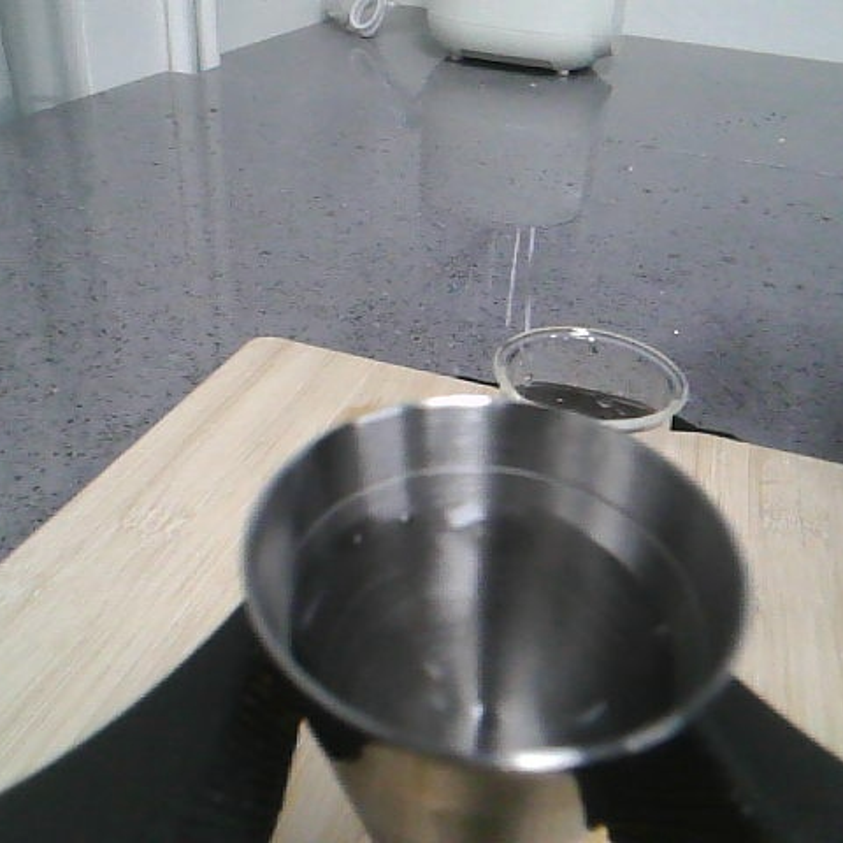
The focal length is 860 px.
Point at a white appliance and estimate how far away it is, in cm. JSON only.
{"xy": [561, 36], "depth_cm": 91.5}
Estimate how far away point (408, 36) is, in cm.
108.0
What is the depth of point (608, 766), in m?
0.078
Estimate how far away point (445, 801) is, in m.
0.079
